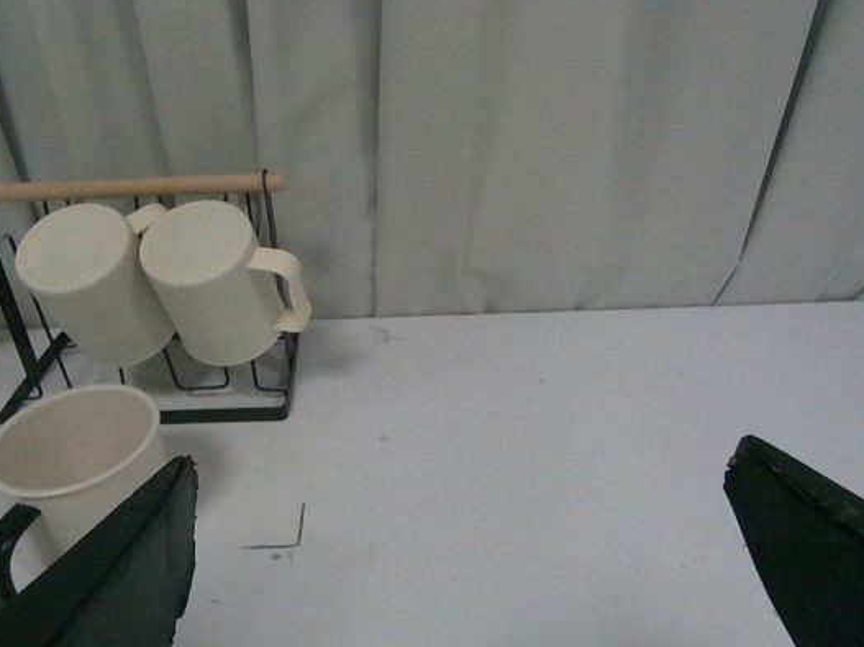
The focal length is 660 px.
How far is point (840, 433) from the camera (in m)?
0.489
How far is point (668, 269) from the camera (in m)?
0.611
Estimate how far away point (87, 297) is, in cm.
41.1
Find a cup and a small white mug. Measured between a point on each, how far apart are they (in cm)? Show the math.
Cup: pixel (205, 264), depth ≈ 41.1 cm
Small white mug: pixel (77, 256), depth ≈ 41.5 cm
Gap in the image plane ≈ 8.3 cm
Depth gap = 41.5 - 41.1 = 0.4 cm
Distance = sqrt(gap in the image plane^2 + depth gap^2) = sqrt(8.3^2 + 0.4^2) = 8.3 cm
